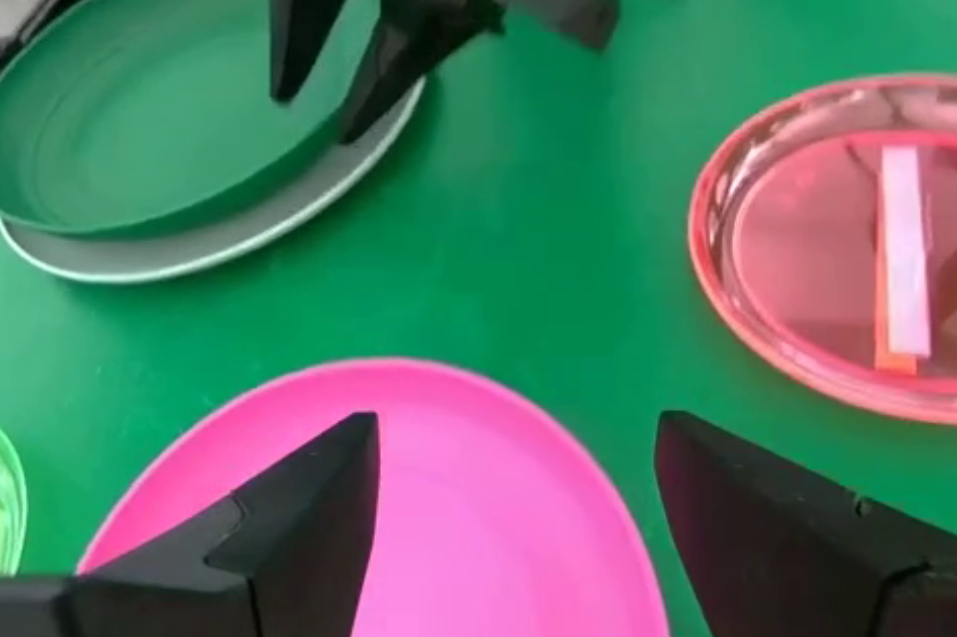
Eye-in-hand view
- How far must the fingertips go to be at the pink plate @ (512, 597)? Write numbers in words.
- one hundred ten millimetres
